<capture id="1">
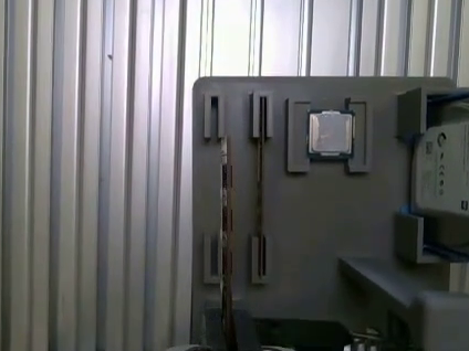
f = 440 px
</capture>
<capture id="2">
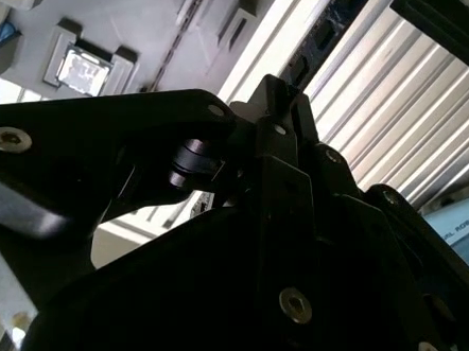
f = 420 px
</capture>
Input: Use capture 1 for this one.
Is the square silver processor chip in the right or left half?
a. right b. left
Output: a.
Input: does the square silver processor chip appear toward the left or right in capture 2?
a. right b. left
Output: b.
